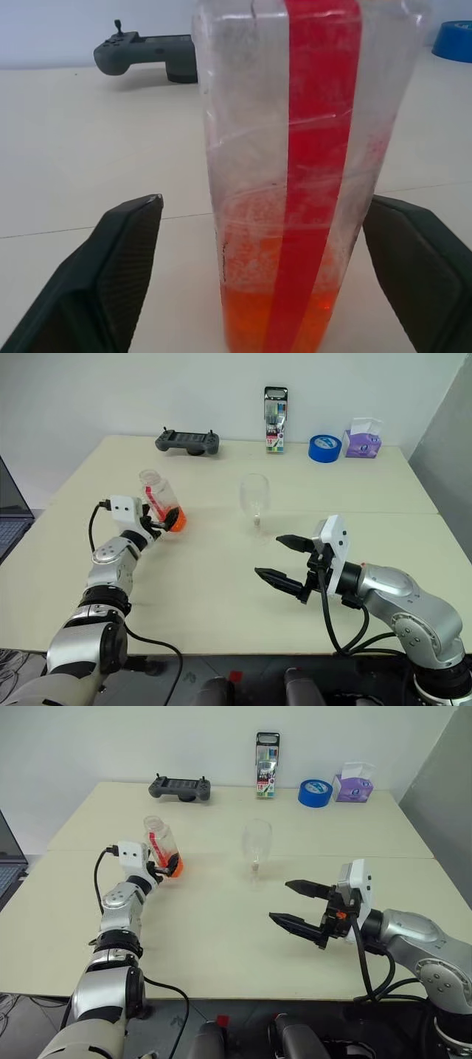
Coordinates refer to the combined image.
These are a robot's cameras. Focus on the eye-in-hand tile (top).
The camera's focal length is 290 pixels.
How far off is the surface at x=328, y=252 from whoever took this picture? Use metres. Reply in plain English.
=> In camera coordinates, the surface at x=328, y=252 has a depth of 0.076 metres.
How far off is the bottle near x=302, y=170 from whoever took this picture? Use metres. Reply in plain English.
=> In camera coordinates, the bottle near x=302, y=170 has a depth of 0.063 metres.
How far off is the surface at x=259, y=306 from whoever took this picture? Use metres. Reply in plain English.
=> In camera coordinates, the surface at x=259, y=306 has a depth of 0.089 metres.
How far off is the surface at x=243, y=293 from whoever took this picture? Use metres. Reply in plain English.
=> In camera coordinates, the surface at x=243, y=293 has a depth of 0.086 metres.
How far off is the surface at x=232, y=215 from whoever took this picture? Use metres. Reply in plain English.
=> In camera coordinates, the surface at x=232, y=215 has a depth of 0.071 metres.
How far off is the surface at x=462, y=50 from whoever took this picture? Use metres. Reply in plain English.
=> In camera coordinates, the surface at x=462, y=50 has a depth of 0.449 metres.
